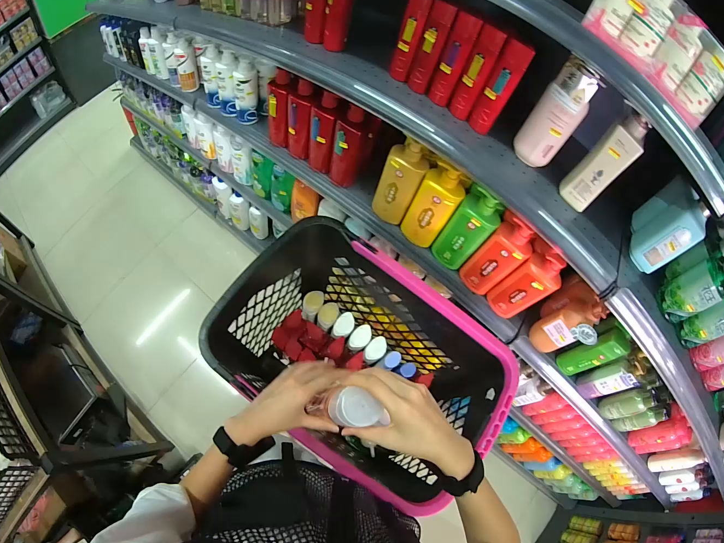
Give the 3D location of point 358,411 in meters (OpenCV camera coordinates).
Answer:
(-0.001, 0.151, 0.341)

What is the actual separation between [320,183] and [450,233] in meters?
0.375

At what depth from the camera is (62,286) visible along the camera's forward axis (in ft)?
5.069

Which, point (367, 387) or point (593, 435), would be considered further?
point (593, 435)

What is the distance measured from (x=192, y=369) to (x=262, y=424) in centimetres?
116.6

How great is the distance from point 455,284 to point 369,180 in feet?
1.127

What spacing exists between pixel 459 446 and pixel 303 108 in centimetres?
72.4

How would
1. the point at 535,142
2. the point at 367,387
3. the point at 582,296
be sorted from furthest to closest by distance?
the point at 582,296 → the point at 535,142 → the point at 367,387

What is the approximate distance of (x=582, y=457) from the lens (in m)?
0.893

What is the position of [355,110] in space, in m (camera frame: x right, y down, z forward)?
(-0.007, -0.349, 0.669)

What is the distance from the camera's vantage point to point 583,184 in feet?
1.542

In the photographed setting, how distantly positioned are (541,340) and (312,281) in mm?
603

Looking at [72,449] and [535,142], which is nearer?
[535,142]

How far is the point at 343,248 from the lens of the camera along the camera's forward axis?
0.685 m

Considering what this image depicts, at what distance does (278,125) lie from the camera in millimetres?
806

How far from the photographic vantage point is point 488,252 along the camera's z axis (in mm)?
672

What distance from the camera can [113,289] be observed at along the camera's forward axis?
1601 mm

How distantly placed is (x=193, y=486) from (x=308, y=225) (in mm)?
482

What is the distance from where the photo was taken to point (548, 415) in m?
0.916

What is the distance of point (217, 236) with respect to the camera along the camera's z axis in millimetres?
2020

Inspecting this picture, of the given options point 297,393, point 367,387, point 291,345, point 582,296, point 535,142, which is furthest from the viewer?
point 291,345

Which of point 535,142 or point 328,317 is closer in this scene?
point 535,142

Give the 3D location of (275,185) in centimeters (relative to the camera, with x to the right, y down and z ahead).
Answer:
(-27.8, -28.8, 105.6)
